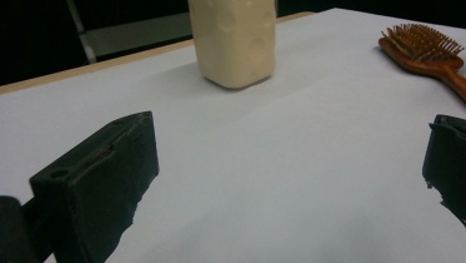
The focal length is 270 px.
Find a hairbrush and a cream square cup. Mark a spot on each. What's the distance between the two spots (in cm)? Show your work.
Hairbrush: at (421, 49), depth: about 37.4 cm
Cream square cup: at (233, 6), depth: about 27.9 cm
Gap across the image: about 25.1 cm
Depth gap = 37.4 - 27.9 = 9.5 cm
Straight-line distance = sqrt(gap across the image^2 + depth gap^2) = sqrt(25.1^2 + 9.5^2) = 26.8 cm
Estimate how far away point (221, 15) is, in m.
0.284
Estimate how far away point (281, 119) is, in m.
0.282
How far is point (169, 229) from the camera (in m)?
0.175
